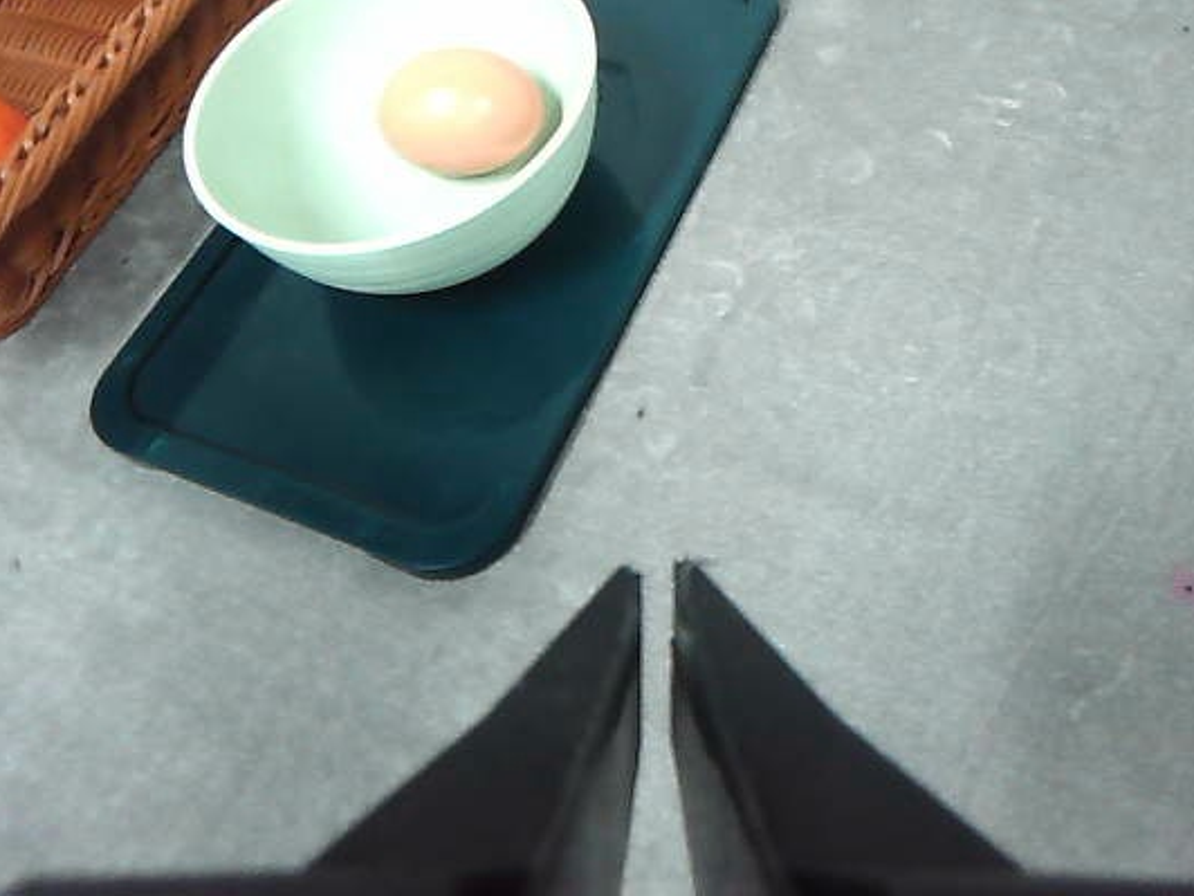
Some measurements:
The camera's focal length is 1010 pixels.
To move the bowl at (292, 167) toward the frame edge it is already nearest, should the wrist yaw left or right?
Right

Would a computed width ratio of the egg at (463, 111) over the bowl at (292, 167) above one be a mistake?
Yes

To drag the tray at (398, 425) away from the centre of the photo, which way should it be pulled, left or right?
Left

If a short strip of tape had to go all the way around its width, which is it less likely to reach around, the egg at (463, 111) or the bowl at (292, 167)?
The bowl

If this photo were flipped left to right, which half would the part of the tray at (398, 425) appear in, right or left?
Right

